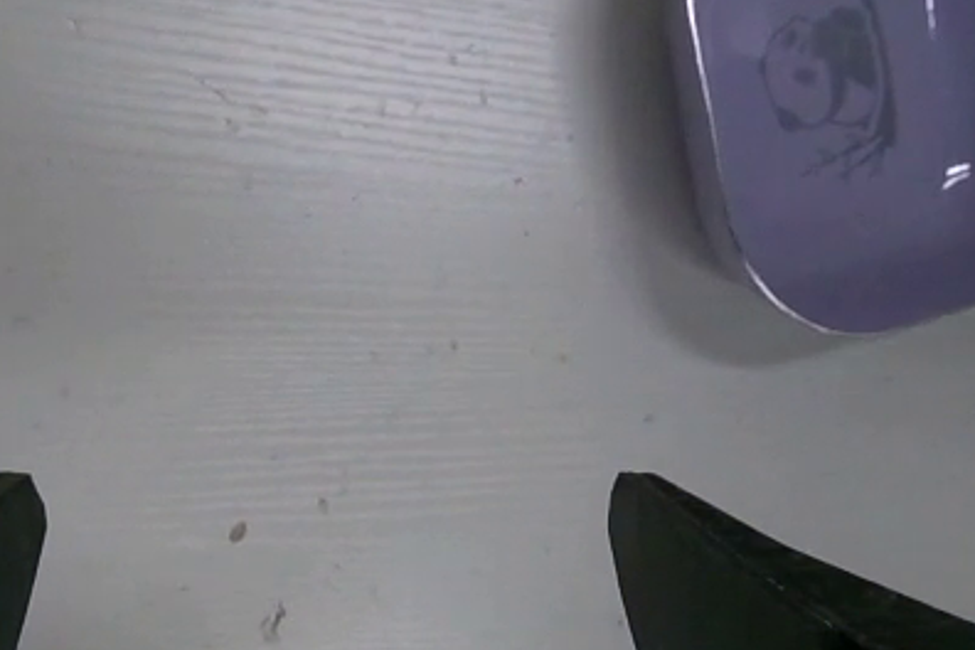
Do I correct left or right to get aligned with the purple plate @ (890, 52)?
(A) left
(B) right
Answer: (B)
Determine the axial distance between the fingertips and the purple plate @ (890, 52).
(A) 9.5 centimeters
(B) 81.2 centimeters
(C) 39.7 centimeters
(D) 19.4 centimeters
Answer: (D)
